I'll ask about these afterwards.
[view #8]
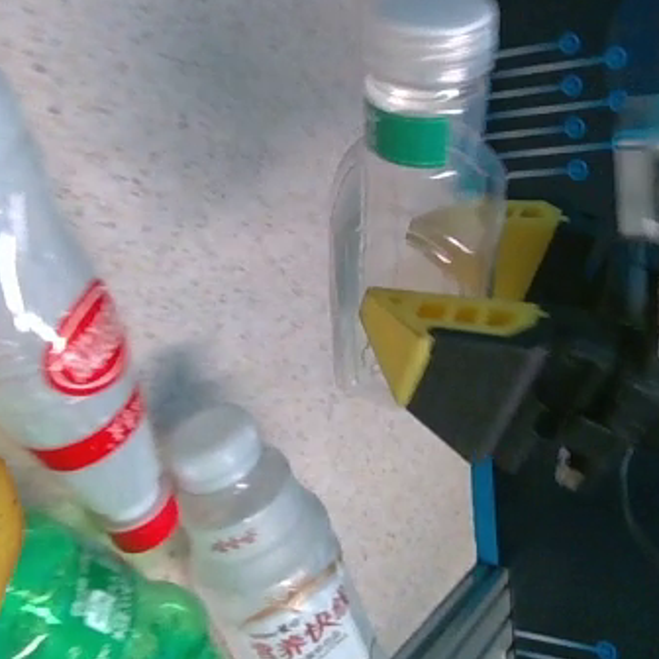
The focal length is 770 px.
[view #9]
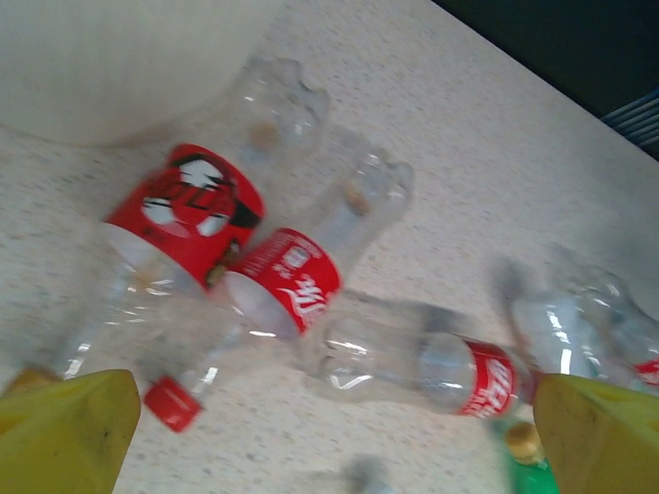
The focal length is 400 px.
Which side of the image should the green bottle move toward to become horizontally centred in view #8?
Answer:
right
